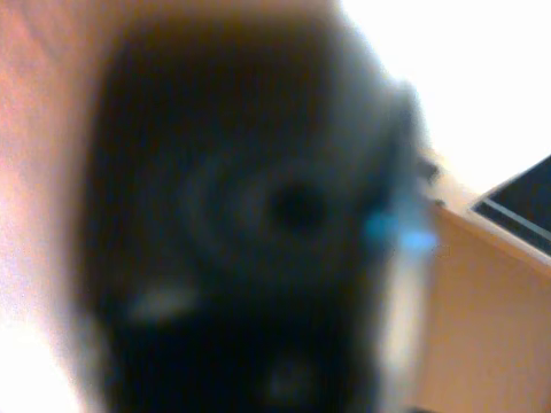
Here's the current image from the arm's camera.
Please tell me the depth of pixel x=441, y=279 as seen from the camera. (in millimetres) Leave out the unit. -> 902
Which is farther away in this picture, pixel x=526, y=359 or pixel x=13, y=210? -> pixel x=526, y=359
Which is farther out, pixel x=481, y=302 or pixel x=482, y=119? -> pixel x=481, y=302
What depth does the camera see pixel x=520, y=330 at? (in millimetres) Leave out the unit. -> 847
Work out how far pixel x=460, y=267 is from the camera's viewpoint. (in millimetres) Leave out the unit. -> 907
